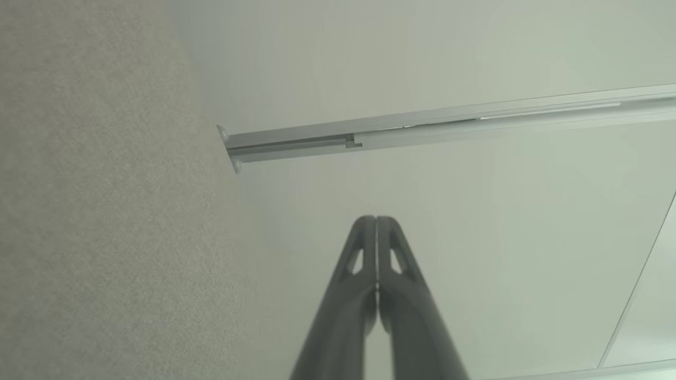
the spot at pixel [197, 9] camera distance ... 0.617 metres.
the spot at pixel [376, 124] camera distance ... 0.719 metres.
the spot at pixel [301, 118] camera distance ... 0.719 metres.
the spot at pixel [561, 148] camera distance ... 0.717 metres.
the spot at pixel [87, 13] camera distance ... 0.224 metres.
